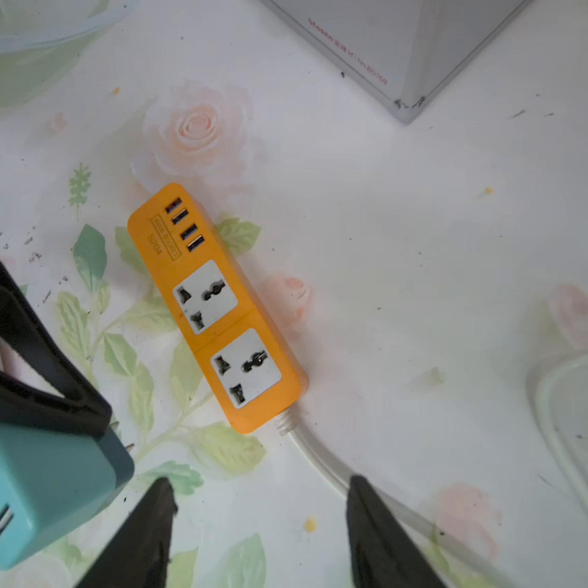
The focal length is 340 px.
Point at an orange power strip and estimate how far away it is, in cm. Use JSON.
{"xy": [217, 314], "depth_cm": 21.6}
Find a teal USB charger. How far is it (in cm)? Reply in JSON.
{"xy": [42, 496], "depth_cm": 10.7}
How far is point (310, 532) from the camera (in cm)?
21.4
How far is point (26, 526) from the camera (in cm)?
10.1
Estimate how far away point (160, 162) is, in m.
0.28
